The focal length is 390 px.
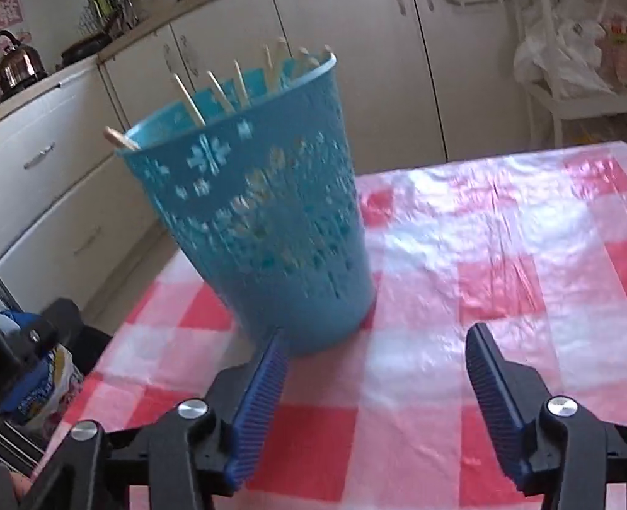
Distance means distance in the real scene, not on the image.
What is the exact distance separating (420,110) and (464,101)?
0.126 metres

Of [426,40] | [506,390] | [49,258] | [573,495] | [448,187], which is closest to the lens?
[573,495]

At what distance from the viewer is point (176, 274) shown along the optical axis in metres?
0.378

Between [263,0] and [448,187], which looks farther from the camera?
[263,0]

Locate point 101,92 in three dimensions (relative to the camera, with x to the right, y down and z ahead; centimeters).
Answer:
(-82.9, -58.4, 121.6)

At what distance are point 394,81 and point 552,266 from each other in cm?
88.1

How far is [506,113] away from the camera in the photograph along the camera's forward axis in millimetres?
899

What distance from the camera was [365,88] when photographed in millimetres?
1003

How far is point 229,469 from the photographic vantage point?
7.0 cm

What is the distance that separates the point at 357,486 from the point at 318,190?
0.486 feet

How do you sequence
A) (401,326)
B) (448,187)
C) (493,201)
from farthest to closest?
(448,187)
(493,201)
(401,326)

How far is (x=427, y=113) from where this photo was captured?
0.991m

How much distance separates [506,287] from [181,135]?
20.9cm

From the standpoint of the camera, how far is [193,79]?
113.9 cm

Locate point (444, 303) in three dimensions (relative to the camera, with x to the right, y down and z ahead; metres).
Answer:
(0.084, 0.032, 0.240)

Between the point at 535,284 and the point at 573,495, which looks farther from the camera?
the point at 535,284

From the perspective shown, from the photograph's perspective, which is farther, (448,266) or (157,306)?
(157,306)

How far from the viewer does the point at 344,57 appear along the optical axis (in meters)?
0.963

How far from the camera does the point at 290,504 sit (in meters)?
0.169

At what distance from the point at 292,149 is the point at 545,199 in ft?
0.746

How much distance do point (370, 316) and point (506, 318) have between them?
0.090 metres

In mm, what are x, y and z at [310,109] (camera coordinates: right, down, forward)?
(-3, -64, 164)

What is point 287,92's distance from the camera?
0.498ft
